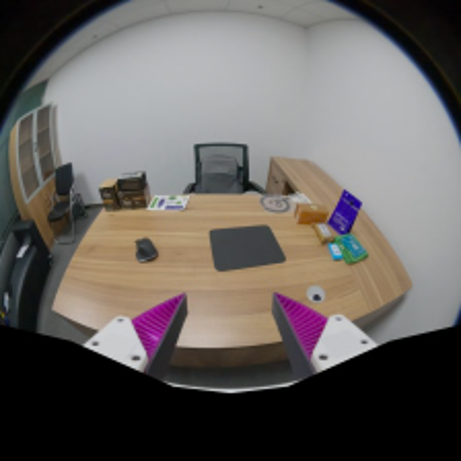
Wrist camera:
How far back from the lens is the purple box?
~71.8 centimeters.

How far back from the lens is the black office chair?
~124.2 centimeters.

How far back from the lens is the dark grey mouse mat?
~65.2 centimeters.

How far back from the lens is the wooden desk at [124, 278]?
~50.8 centimeters.

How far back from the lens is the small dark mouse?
~57.8 centimeters.

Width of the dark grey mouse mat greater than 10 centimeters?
Yes.

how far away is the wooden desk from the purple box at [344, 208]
~94.7 centimeters.

